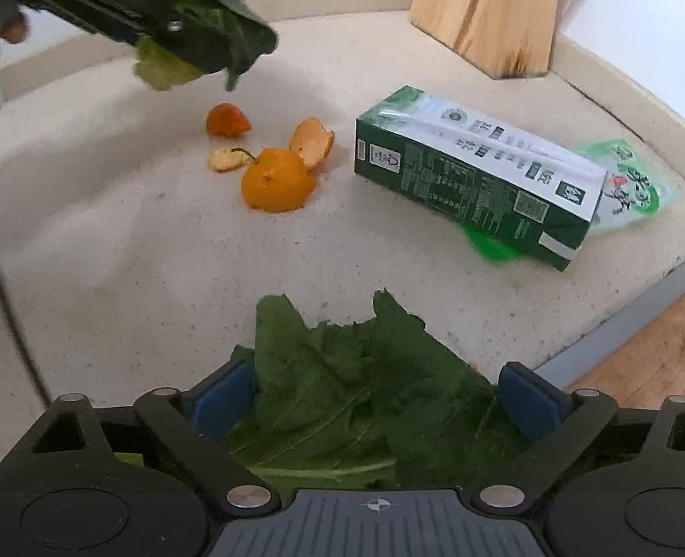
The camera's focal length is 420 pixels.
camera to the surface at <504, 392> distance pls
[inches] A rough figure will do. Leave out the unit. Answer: 5
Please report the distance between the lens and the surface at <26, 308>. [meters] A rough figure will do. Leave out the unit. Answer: 0.18
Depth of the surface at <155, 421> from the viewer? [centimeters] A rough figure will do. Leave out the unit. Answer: 8
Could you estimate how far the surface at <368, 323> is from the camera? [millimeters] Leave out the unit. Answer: 159
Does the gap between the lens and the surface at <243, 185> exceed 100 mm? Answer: yes
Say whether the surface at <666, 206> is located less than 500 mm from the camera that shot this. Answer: yes
